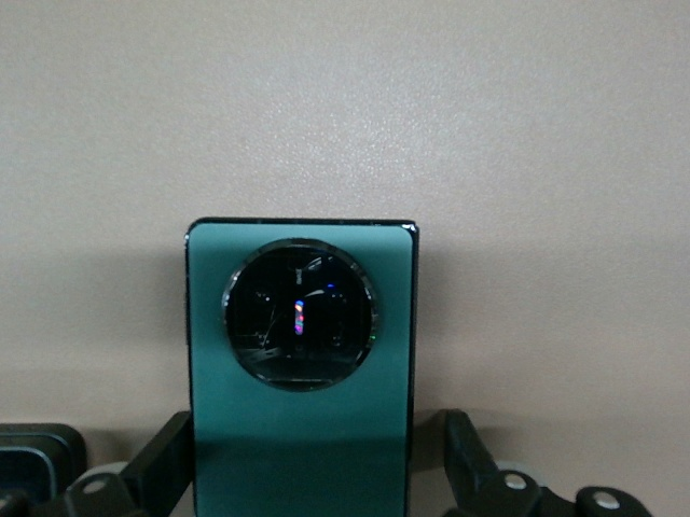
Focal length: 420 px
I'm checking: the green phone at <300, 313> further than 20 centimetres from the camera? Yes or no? no
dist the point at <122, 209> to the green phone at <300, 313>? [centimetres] about 6.7 centimetres
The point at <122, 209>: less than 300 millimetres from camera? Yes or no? yes
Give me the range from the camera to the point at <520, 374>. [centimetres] about 14.2 centimetres
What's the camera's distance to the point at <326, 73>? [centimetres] about 13.0 centimetres
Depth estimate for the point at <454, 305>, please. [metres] about 0.139 metres
